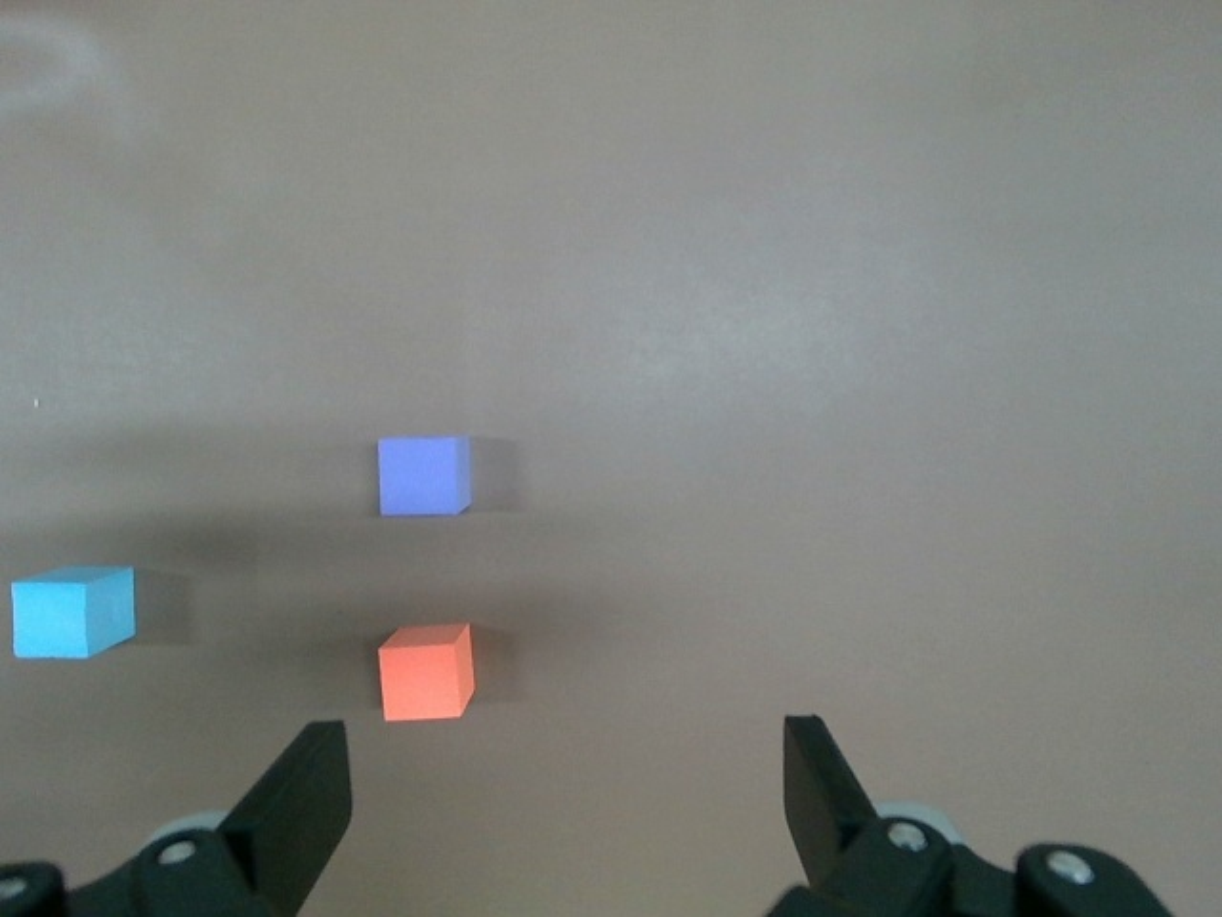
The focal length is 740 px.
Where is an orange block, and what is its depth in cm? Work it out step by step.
Location: (424, 671)
Edge pixels: (381, 676), (474, 670)
Size in pixels = √((474 − 381)² + (676 − 670)²) = 93 px
Physical size ≈ 7.5 cm
Depth = focal length × physical size ÷ size in pixels = 740 × 7.5 ÷ 93 = 59.7 cm
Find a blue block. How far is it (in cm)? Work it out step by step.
Location: (75, 610)
Edge pixels: (75, 568), (75, 660)
Size in pixels = 660 − 568 = 92 px
Physical size ≈ 7.5 cm
Depth = focal length × physical size ÷ size in pixels = 740 × 7.5 ÷ 92 = 60.3 cm
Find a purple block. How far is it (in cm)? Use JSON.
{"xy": [424, 476], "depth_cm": 57.4}
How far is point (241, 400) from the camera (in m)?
0.634
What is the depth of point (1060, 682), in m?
0.650
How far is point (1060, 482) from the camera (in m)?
0.637
